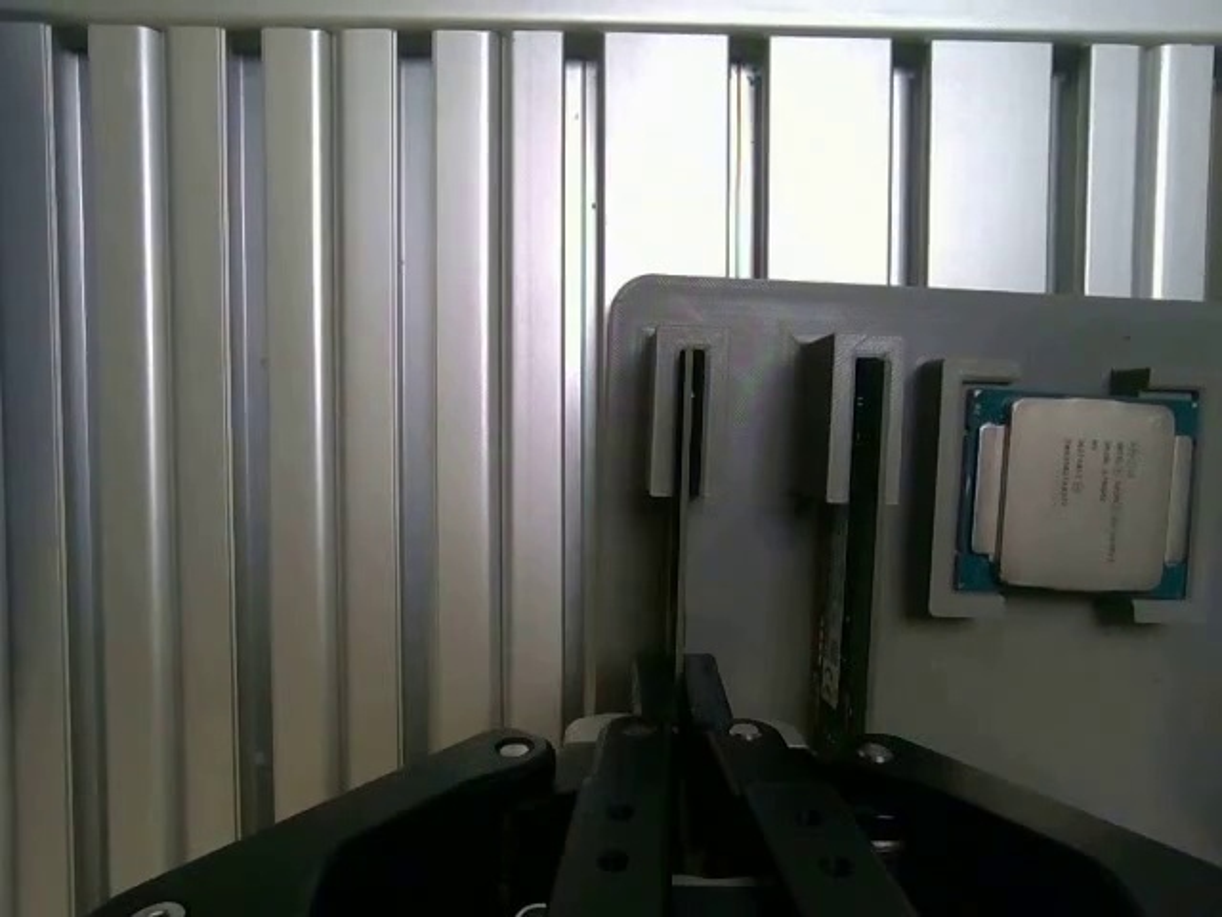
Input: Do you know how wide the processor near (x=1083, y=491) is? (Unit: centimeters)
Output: approx. 5 centimetres
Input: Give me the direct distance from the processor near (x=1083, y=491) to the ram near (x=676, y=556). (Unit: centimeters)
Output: approx. 9 centimetres
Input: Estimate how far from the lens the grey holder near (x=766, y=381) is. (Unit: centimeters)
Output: approx. 17 centimetres
